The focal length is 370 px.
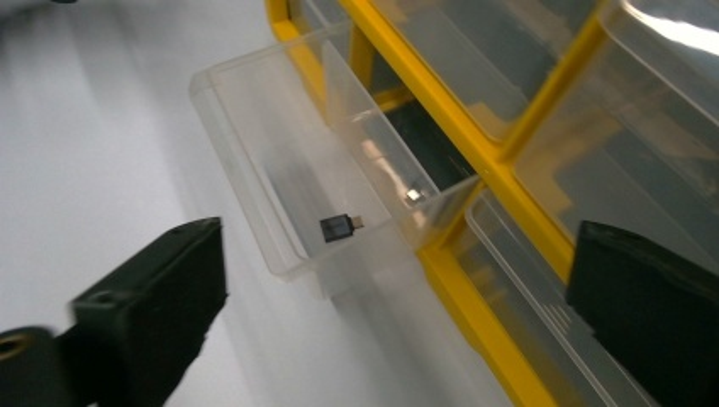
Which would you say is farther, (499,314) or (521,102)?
(499,314)

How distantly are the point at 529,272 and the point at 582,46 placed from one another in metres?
0.087

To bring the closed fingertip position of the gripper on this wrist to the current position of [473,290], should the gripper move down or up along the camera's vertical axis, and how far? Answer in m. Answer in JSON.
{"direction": "down", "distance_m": 0.047}

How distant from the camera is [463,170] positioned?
279mm

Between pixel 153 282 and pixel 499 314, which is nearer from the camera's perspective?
pixel 153 282

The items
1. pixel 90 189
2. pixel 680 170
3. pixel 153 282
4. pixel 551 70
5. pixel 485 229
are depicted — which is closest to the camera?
pixel 153 282

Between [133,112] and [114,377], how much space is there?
0.993 feet

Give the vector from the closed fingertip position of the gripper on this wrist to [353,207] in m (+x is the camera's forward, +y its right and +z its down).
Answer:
(0.159, -0.013, -0.003)

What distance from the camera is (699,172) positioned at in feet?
0.297

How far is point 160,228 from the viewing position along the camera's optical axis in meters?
0.255

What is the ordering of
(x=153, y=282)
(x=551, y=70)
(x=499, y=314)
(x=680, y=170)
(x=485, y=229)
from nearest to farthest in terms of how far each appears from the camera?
(x=153, y=282) < (x=680, y=170) < (x=551, y=70) < (x=485, y=229) < (x=499, y=314)

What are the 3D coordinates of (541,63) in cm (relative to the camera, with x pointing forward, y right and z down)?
(11.9, 5.9, -4.5)

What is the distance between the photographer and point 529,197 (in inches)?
5.68

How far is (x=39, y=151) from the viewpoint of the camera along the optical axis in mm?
278

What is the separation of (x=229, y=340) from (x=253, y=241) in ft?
0.213

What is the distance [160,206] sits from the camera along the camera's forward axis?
0.864 feet

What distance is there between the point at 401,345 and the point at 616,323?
0.549 feet

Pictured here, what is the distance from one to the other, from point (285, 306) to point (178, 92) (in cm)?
20.8

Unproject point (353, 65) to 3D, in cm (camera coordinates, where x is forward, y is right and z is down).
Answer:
(24.0, -0.3, -9.0)

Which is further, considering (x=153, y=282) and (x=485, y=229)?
(x=485, y=229)

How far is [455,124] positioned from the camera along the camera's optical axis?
0.537 ft

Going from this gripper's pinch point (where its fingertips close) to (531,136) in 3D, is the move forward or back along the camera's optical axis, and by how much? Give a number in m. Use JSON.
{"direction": "forward", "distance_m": 0.020}

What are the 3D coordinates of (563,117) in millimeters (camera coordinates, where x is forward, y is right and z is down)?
(118, 66, -28)

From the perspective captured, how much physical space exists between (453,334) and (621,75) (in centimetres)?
18.1

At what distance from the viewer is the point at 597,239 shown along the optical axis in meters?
0.079

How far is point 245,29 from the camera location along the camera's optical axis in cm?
35.5

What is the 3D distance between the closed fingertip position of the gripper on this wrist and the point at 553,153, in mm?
65
